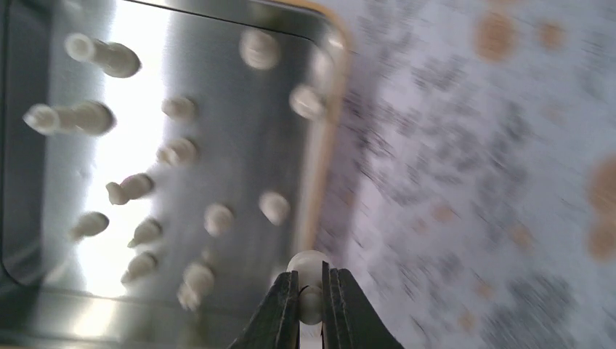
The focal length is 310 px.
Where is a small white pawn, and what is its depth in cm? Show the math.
Pixel: (112, 56)
Opposite edges: (67, 37), (137, 70)
Size in pixels = √((137 - 67)² + (70 - 37)²) = 77 px
Real size ≈ 3.8 cm
Depth = focal length × real size / size in pixels = 310 × 3.8 / 77 = 15.3 cm
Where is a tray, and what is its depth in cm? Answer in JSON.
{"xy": [264, 147], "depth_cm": 19.3}
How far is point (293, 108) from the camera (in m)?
0.189
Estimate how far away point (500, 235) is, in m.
0.222
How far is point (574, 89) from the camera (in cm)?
20.9
